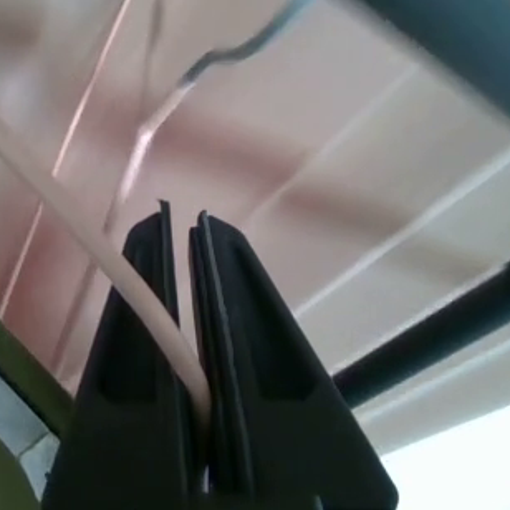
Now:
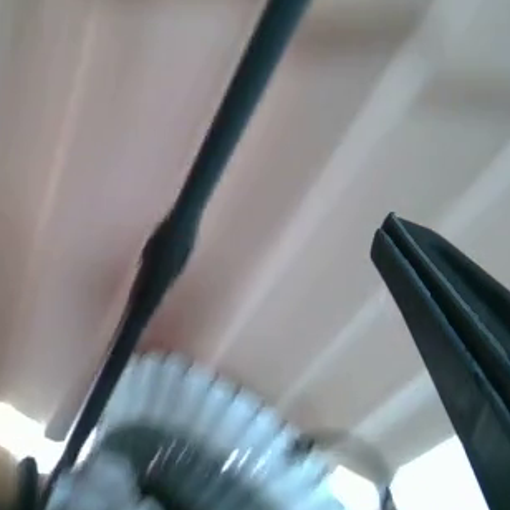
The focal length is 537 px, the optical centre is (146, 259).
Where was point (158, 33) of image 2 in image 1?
[147, 191]
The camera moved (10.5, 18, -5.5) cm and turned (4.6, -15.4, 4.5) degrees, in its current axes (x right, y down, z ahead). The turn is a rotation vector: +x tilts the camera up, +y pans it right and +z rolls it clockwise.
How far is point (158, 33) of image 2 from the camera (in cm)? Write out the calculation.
Match in image 1: (147, 191)
Lens distortion: small
With the camera's turn undone = (147, 191) rotated by (-4.6, 15.4, -4.5) degrees = (290, 227)
Disparity in y = 227 - 33 = 194 px
Pixels from centre = 227 - 259 = -32 px
Depth = (focal length · move down - pixels from centre · move ahead) / disparity = (537 · 18 - (-32) · (-5.5)) / 194 = (9666 - 176) / 194 = 9490 / 194 = 48.9 cm
